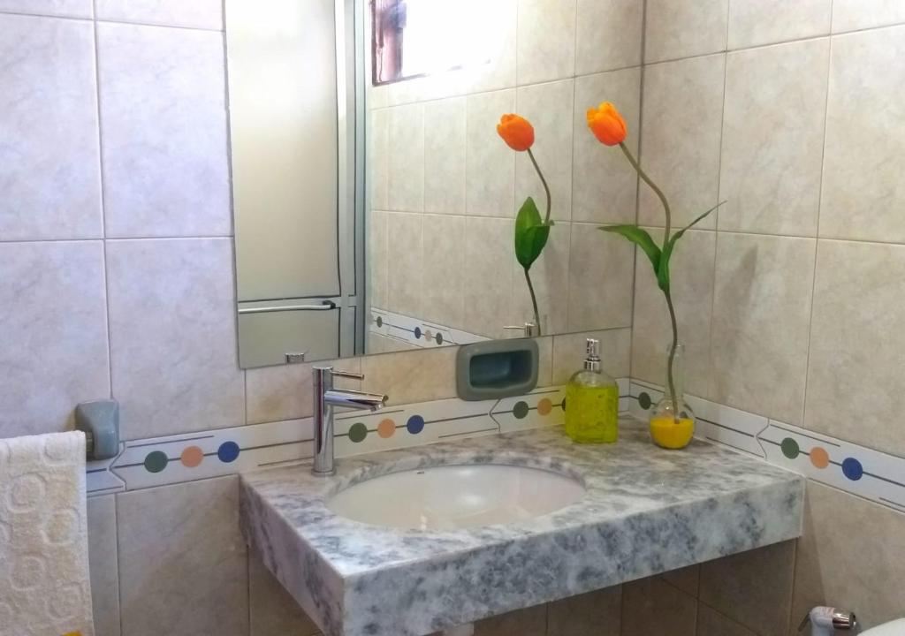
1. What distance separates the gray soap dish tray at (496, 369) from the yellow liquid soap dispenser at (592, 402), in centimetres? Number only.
17.5
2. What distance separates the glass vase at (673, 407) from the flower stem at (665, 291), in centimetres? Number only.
19.2
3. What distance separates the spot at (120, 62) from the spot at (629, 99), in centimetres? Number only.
89.9
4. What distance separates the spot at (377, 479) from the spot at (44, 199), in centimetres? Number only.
66.0
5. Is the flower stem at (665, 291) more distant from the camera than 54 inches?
yes
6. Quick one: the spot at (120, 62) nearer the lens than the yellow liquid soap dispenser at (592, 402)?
yes
